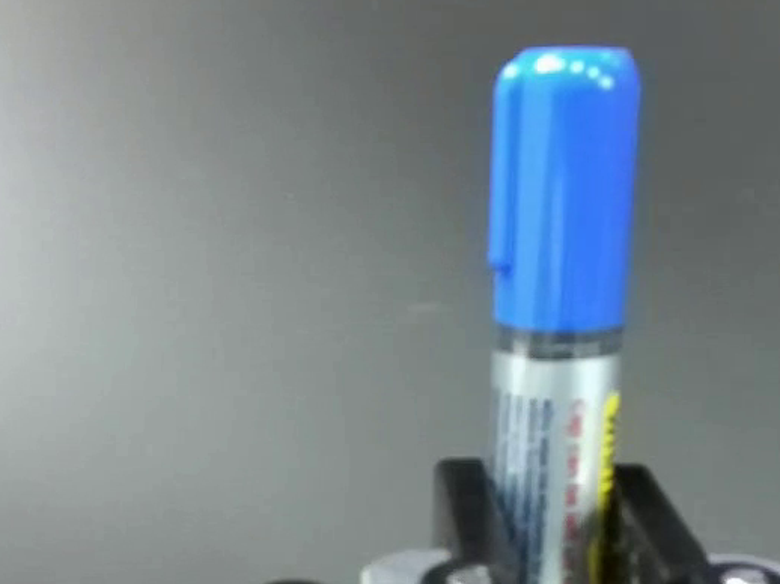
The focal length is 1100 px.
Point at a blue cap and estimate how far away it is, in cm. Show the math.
Position in the image: (568, 86)
Edges: (556, 331), (569, 47)
Span in pixels = sqrt((569 - 556)**2 + (331 - 47)**2) = 284 px
Physical span ~ 3.6 cm
Distance = focal length * physical span / span in pixels = 1100 * 3.6 / 284 = 13.9 cm
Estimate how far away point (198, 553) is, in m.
0.298
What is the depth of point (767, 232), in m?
0.346
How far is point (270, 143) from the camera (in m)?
0.344
